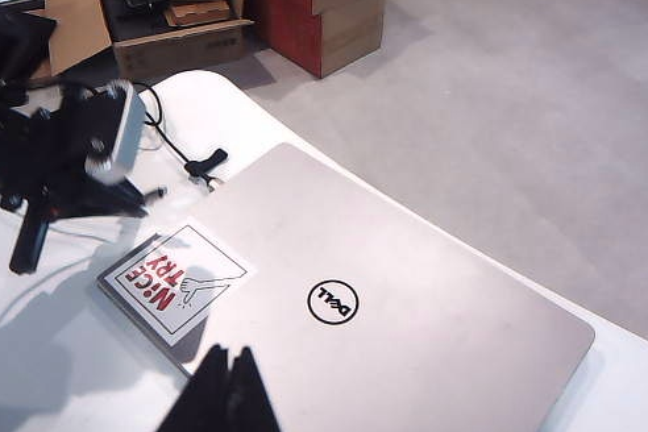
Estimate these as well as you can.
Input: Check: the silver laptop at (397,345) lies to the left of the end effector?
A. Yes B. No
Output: B. No
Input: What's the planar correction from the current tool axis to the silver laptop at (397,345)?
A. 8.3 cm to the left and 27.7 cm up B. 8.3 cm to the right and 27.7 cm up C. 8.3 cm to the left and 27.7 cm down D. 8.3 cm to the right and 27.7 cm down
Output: D. 8.3 cm to the right and 27.7 cm down
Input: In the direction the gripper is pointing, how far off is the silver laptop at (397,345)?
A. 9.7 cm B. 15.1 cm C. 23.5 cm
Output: C. 23.5 cm
